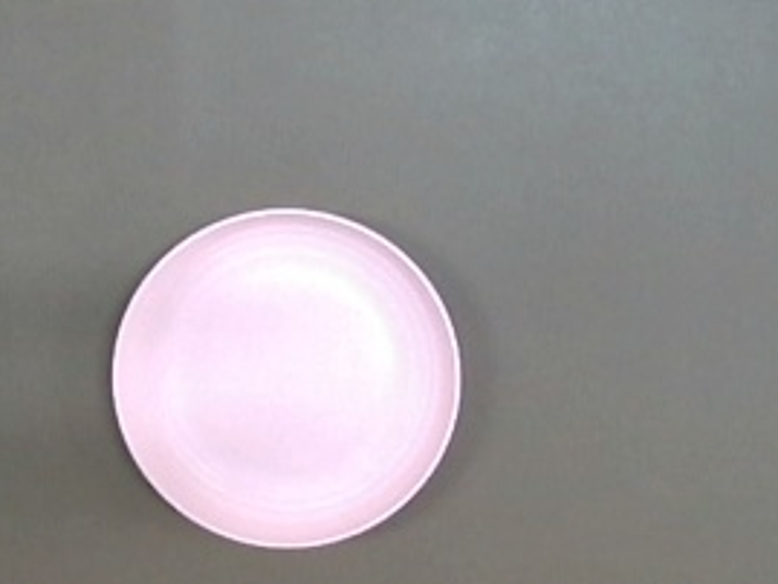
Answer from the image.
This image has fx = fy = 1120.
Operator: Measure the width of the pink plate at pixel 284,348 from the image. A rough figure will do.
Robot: 20 centimeters
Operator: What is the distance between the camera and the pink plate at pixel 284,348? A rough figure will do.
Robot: 65 centimeters
